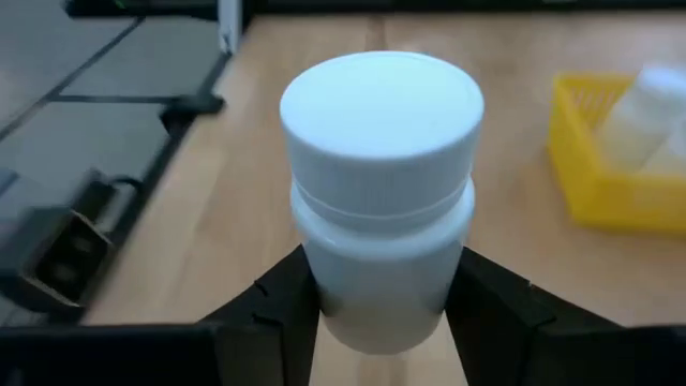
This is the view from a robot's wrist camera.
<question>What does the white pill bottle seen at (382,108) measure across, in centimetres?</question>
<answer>~3.6 centimetres</answer>
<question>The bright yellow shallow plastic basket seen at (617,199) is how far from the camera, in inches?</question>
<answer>~8.0 inches</answer>
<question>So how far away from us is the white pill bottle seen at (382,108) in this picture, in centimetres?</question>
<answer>~6.0 centimetres</answer>
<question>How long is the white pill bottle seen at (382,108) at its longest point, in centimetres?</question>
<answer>~7.6 centimetres</answer>
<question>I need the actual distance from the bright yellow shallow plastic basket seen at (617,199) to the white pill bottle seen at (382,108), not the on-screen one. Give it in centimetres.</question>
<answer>~21.0 centimetres</answer>
